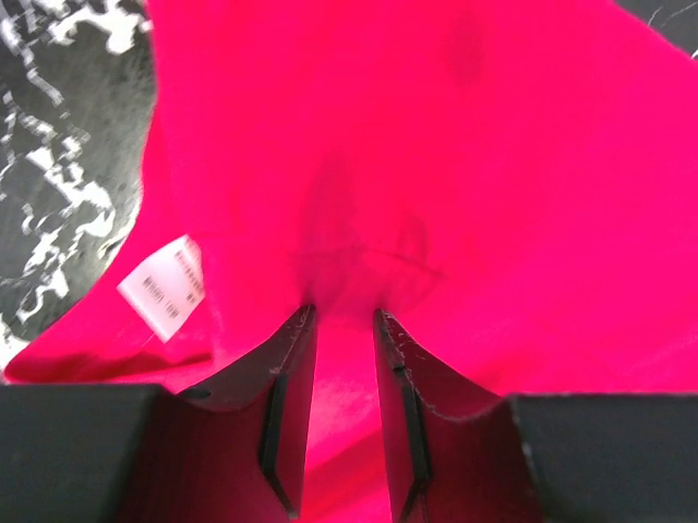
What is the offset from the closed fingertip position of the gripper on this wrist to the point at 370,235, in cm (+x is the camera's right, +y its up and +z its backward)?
(0.8, 2.9, 1.0)

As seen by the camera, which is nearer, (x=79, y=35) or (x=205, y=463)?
(x=205, y=463)

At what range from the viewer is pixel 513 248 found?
143 millimetres

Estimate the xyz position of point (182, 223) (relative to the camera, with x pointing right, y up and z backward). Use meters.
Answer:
(-0.053, 0.013, -0.134)

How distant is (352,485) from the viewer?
0.574 feet

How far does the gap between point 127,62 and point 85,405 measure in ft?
0.39

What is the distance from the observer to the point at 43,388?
3.3 centimetres

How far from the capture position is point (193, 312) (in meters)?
0.14

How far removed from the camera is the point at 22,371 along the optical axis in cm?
14.8

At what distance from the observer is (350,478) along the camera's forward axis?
175 mm

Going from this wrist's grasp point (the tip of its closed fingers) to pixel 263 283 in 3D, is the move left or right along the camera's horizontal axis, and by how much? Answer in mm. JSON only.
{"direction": "left", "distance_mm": 27}

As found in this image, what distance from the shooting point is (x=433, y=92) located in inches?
4.94

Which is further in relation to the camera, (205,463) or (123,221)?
(123,221)

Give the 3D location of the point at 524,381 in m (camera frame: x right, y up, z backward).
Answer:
(0.067, -0.045, -0.163)

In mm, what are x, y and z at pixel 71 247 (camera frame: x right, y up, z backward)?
(-93, 6, -140)

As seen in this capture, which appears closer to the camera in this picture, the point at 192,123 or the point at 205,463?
the point at 205,463

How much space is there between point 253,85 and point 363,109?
0.03m

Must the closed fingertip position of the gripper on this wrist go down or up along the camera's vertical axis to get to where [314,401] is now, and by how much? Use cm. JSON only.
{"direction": "down", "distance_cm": 3.3}

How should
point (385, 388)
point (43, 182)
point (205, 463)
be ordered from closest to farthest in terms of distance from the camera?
point (205, 463)
point (385, 388)
point (43, 182)

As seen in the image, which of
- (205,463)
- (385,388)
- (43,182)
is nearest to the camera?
(205,463)

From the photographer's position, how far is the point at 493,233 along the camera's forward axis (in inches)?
5.54

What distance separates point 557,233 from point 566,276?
17 millimetres

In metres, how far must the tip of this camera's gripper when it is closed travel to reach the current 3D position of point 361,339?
0.01

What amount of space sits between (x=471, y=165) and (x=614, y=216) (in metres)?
0.05

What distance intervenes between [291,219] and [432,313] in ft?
0.19

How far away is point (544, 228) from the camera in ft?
0.46

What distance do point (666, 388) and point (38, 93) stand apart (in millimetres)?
239
